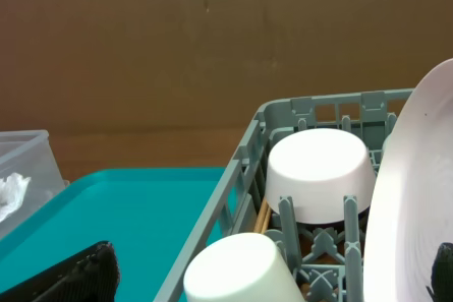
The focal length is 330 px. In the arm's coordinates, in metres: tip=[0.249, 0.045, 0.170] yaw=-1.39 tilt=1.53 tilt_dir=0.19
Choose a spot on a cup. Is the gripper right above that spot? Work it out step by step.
Cup: at (246, 278)
Spot straight below the gripper: below the image
Offset right in the image ≈ -0.024 m
Offset up in the image ≈ 0.049 m
Image right, in the arm's axes = (cos(yaw), sin(yaw)) = (cos(-1.39), sin(-1.39)) = (0.180, -0.984)
Image up, in the arm's axes = (-sin(yaw), cos(yaw)) = (0.984, 0.180)
Move = offset right * image right + offset up * image up = -0.024 * (0.180, -0.984) + 0.049 * (0.984, 0.180) = (0.044, 0.032) m
Target = tip + move = (0.249, 0.045) + (0.044, 0.032) = (0.293, 0.077) m
Distance to move = sqrt(0.044^2 + 0.032^2) = 0.054 m
Lined up (within 0.02 m)? 0.054 >= 0.02, so no
